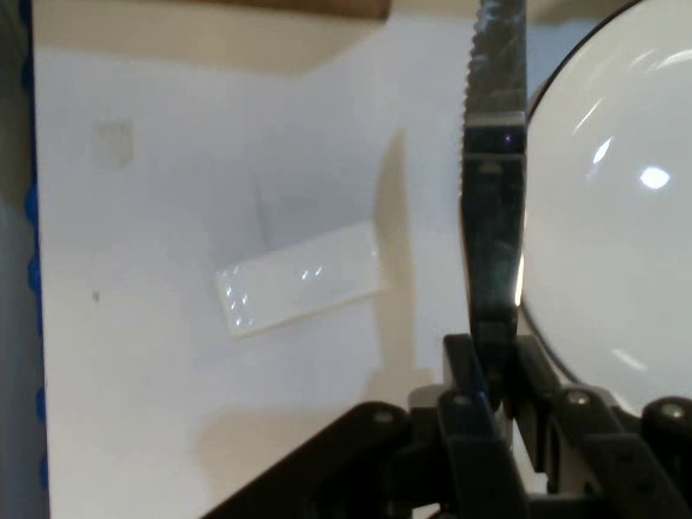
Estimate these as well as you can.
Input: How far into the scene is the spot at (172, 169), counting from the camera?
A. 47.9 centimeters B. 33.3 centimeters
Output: B
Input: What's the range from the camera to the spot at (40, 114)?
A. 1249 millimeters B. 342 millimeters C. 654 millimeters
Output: B
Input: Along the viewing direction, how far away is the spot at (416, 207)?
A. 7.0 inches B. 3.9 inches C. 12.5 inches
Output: C
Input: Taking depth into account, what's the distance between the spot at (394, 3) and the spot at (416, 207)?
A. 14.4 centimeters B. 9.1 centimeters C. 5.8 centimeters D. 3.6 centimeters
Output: B
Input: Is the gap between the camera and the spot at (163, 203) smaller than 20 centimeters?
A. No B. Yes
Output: A
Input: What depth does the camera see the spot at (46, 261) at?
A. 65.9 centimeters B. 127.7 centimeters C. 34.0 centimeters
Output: C
